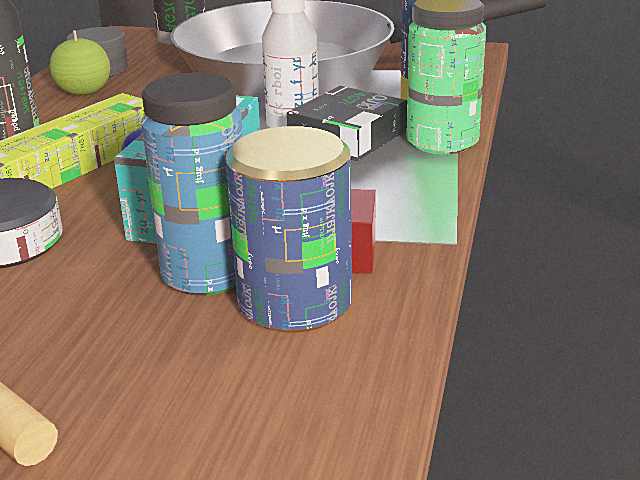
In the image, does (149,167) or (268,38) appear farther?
(268,38)

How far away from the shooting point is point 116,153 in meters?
0.80

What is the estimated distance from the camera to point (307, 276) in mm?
542

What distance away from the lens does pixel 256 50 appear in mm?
1053

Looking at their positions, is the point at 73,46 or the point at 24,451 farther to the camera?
the point at 73,46

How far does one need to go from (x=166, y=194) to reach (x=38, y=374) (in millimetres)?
132

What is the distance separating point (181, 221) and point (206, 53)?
1.650ft

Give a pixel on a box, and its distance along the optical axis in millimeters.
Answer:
[354, 118], 789 millimeters

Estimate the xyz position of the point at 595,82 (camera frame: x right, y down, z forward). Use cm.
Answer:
(99.8, -57.1, 330.6)

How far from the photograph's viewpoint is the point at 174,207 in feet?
1.86

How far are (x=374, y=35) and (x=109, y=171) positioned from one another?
37.8 cm

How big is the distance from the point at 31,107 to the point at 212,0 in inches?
48.60

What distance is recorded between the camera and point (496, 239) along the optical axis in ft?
7.59

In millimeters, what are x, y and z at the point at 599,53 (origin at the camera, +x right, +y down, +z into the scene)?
(1101, -735, 3595)

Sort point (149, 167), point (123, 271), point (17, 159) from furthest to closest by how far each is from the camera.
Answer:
point (17, 159)
point (123, 271)
point (149, 167)

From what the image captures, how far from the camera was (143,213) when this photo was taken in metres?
0.66

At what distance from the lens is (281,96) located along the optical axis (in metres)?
0.83

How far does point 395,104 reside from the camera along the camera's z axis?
81.6cm
